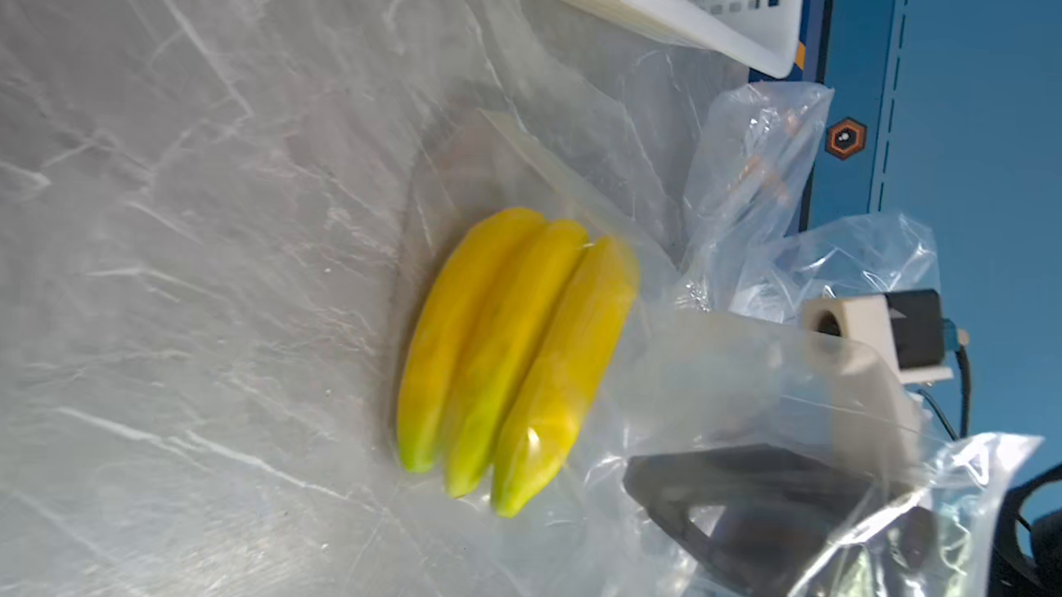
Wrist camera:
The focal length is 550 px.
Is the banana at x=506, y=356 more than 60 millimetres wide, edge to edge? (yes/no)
No.
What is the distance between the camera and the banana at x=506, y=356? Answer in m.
Approximately 0.253 metres.
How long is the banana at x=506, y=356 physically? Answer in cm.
Approximately 13.1 centimetres.
